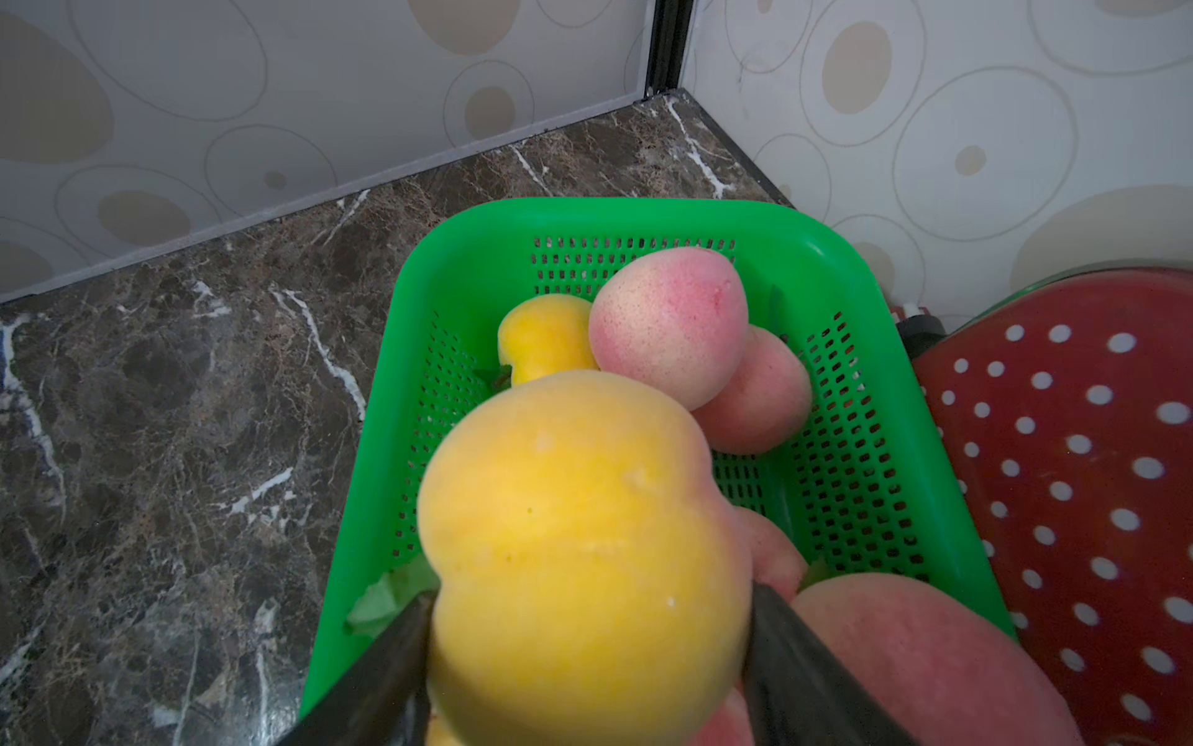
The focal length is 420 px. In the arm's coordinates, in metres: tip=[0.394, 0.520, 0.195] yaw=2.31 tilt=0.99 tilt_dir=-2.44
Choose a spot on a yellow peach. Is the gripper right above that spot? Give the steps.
Yellow peach: at (581, 549)
Going straight down, the gripper lands at: (596, 608)
Gap right in the picture ≈ -0.004 m
Gap up in the picture ≈ 0.008 m
Picture right, in the arm's axes = (cos(yaw), sin(yaw)) = (cos(2.31), sin(2.31)) = (-0.674, 0.739)
Picture up, in the arm's axes = (-sin(yaw), cos(yaw)) = (-0.739, -0.674)
Move = gap right × picture right + gap up × picture up = -0.004 × (-0.674, 0.739) + 0.008 × (-0.739, -0.674) = (-0.003, -0.008) m
Target = tip + move = (0.394, 0.520) + (-0.003, -0.008) = (0.391, 0.512) m
Distance to move = √((-0.003)² + (-0.008)²) = 0.009 m
Lined up (within 0.02 m)? 0.009 < 0.02, so yes
